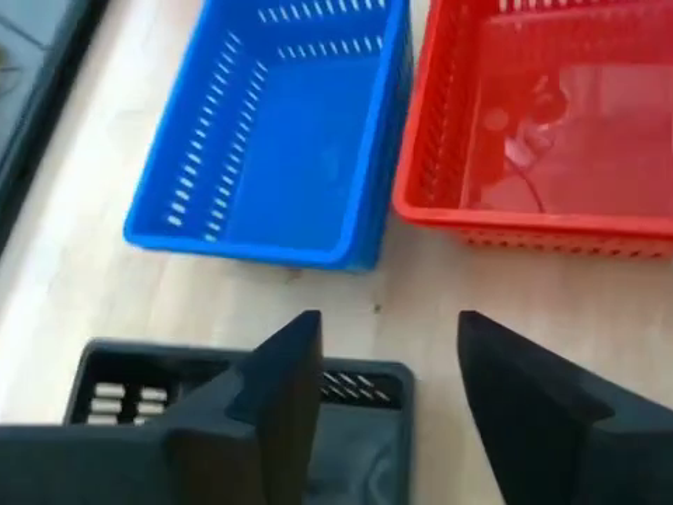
How far off is the basket at (361, 382) from whoever took this picture, in centimetres?

17.1

distance from point (230, 105) to the basket at (361, 382), in centimetres?

17.7

What is the distance between point (421, 72) and point (173, 392), measured point to point, in centimetres?

19.9

Checking: how far is point (655, 80) from my camera right now, in centimetres?

19.9

how much deeper in the frame is point (17, 411) than point (373, 383)
Give it in centimetres.

11.8

Relative to the camera, is point (173, 392) nearer than point (421, 72)?

no

